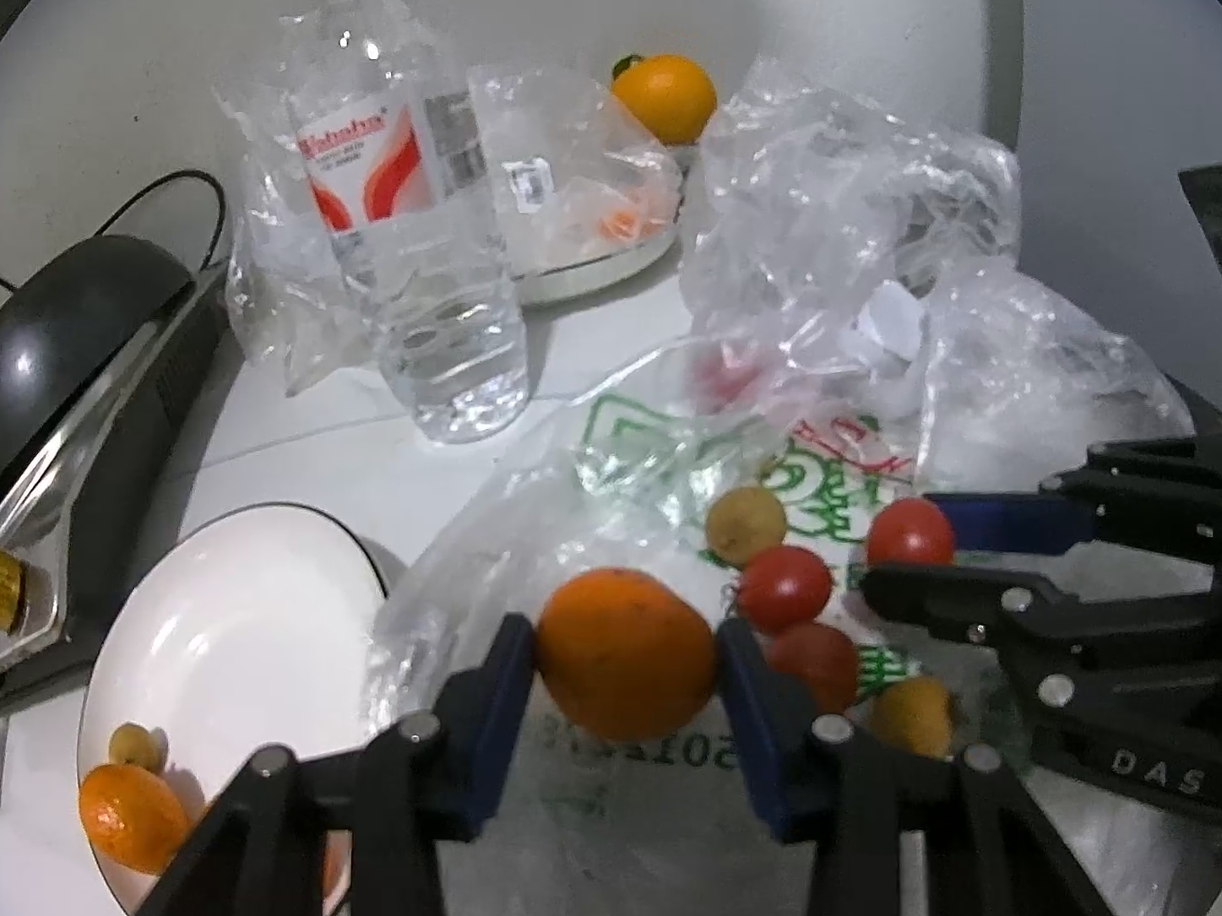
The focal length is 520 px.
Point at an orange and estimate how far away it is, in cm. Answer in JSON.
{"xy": [625, 652], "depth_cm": 10.4}
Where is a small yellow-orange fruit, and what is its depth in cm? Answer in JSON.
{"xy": [913, 716], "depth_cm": 11.2}
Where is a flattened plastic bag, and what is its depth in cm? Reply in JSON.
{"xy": [625, 842], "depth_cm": 11.7}
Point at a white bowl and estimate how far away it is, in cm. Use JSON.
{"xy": [229, 631], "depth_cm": 16.6}
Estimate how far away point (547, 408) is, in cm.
24.1
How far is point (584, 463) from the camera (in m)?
0.169
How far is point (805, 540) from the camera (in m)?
0.175
